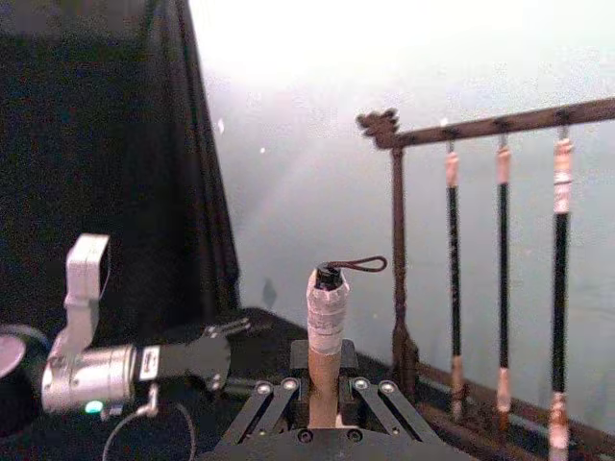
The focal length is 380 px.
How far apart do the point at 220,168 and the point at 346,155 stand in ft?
1.53

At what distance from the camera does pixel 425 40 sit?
1.512 ft

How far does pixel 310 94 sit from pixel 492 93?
0.32 meters

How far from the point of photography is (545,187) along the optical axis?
38.2 centimetres

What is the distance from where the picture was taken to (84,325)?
13.00 inches

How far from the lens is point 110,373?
0.36 m

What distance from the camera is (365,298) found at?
625mm

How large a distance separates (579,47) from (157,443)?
63.5cm

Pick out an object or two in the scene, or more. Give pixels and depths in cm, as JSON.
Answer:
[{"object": "brush", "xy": [325, 330], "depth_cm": 12.5}]

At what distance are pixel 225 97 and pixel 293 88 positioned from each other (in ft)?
0.88

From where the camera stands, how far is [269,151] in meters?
0.78

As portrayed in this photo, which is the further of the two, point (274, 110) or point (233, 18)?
point (233, 18)

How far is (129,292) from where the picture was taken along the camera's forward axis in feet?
2.99

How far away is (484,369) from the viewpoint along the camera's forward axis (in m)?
0.47

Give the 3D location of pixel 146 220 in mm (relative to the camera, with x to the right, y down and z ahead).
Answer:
(-390, -26, 928)

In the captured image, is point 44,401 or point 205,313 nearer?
point 44,401

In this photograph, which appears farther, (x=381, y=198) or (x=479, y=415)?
(x=381, y=198)

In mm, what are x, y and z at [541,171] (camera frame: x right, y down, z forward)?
(241, -61, 383)
